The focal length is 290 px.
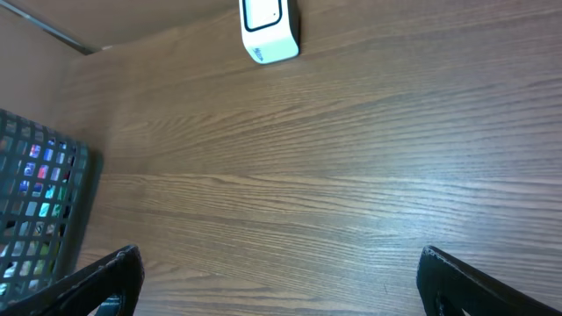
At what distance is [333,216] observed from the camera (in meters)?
0.396

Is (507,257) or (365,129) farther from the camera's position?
(365,129)

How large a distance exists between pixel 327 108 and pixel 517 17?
0.862ft

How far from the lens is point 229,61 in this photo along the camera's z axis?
57.9 cm

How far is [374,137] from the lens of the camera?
400 millimetres

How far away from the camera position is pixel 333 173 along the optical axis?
0.414m

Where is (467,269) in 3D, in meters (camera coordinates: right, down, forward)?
(0.050, 0.030, 0.074)

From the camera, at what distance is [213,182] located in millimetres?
510

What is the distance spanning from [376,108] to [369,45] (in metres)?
0.110

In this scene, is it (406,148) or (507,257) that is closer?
(507,257)

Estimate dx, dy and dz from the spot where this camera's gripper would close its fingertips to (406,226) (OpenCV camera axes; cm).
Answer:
(15.8, 5.1, 25.6)

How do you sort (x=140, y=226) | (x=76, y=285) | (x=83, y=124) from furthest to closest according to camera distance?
1. (x=83, y=124)
2. (x=140, y=226)
3. (x=76, y=285)

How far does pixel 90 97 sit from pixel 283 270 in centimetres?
74.6

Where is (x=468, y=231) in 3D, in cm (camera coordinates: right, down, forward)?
(21.6, 8.5, 32.1)

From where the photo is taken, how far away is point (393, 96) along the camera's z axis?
0.404m

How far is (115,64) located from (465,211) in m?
0.880

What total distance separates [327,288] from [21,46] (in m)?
1.088

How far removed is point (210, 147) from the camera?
53.7cm

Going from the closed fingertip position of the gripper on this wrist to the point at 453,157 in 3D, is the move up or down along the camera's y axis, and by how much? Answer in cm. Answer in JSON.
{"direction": "up", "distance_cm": 3.4}

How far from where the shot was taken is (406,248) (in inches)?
13.55

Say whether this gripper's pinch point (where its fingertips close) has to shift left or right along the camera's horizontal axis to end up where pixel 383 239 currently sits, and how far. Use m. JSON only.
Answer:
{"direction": "right", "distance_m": 0.133}

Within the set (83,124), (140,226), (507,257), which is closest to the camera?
(507,257)

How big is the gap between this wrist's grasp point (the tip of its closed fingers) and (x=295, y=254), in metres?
0.329

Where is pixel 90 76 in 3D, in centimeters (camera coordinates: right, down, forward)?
(-55.7, -23.7, 83.8)

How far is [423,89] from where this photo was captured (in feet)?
1.270

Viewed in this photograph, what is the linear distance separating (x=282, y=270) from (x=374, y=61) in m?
0.342

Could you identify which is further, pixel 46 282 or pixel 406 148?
pixel 46 282
